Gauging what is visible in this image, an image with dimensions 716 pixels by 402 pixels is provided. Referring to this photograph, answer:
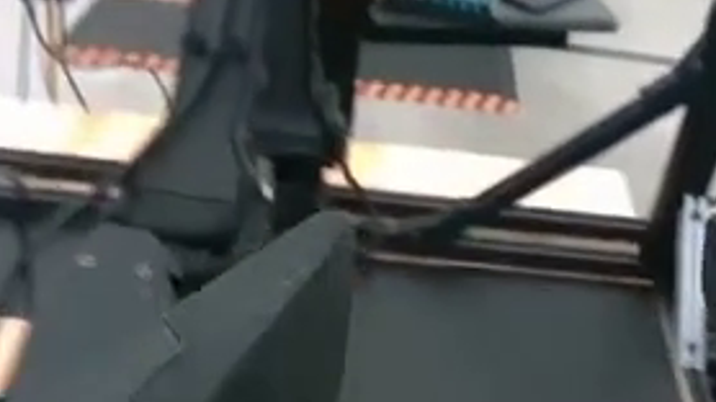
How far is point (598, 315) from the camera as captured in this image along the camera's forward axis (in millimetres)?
756

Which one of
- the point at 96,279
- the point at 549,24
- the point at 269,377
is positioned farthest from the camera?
the point at 549,24

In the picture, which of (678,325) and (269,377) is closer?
(269,377)

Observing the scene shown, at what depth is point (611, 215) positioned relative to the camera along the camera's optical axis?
32.93 inches

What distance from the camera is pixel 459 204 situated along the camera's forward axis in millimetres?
780

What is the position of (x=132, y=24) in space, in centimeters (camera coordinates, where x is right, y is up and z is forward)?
(-72.0, 57.3, 273.9)

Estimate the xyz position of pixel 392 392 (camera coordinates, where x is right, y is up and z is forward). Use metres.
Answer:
(0.029, -0.149, 0.677)

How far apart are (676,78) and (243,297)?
0.66m

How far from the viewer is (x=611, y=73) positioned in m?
2.72

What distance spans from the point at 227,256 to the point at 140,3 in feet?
8.49

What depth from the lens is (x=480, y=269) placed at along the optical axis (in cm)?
79.2

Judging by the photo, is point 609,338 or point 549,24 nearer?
point 609,338

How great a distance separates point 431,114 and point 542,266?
1.65 m

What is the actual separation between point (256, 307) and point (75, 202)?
774 millimetres

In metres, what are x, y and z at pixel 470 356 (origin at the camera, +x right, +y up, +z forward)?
(0.095, -0.129, 0.709)

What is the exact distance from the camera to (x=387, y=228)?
2.613 ft

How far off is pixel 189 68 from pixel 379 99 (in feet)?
6.53

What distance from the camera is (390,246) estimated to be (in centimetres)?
79.8

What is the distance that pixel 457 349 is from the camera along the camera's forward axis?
716mm

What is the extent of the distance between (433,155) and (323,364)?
838 mm

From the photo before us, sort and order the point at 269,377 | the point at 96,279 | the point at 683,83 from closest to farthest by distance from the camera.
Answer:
1. the point at 269,377
2. the point at 96,279
3. the point at 683,83

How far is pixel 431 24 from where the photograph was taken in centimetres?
106.1

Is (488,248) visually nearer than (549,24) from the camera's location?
Yes
